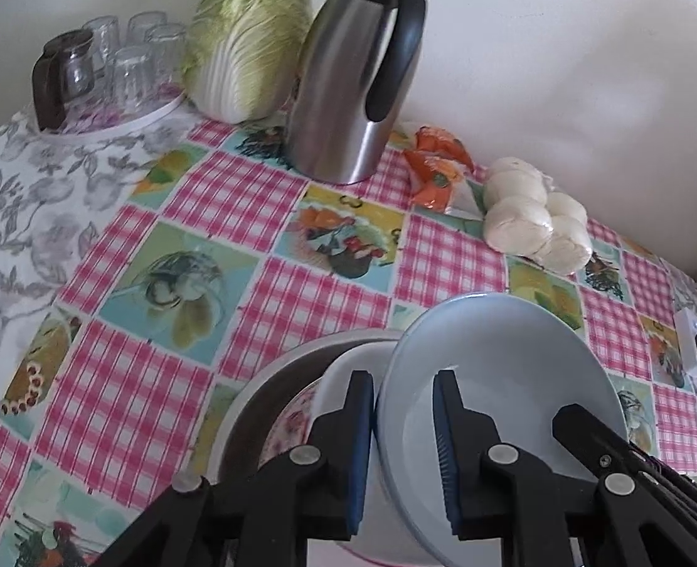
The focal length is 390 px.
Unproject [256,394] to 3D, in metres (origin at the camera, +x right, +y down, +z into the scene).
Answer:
(-0.057, 0.067, 0.224)

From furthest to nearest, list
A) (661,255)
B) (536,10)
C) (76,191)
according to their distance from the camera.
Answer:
(661,255) > (536,10) > (76,191)

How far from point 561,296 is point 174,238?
0.439 meters

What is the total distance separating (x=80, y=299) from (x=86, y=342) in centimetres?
4.3

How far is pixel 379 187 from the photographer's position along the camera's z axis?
458mm

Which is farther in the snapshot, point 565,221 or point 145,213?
point 565,221

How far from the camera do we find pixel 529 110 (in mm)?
495

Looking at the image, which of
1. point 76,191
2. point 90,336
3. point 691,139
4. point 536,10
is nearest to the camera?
point 90,336

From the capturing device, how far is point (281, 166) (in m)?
0.441

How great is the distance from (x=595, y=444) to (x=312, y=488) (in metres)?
0.116

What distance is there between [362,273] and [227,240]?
135 mm

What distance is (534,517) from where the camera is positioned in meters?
0.052

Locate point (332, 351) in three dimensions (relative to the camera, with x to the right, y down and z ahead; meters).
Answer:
(-0.011, 0.045, 0.254)

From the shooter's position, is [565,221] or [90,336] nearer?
[90,336]

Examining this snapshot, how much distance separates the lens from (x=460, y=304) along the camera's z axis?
0.126 m

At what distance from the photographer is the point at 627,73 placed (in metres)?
0.394

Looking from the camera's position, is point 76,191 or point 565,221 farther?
point 565,221

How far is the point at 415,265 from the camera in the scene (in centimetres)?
39.2

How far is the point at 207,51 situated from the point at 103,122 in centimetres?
17.3

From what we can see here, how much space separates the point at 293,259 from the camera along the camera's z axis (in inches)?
14.22

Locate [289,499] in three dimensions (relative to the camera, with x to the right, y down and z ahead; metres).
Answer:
(-0.012, 0.040, 0.064)

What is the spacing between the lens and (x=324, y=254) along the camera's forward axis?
371 mm

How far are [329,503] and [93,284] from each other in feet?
1.062
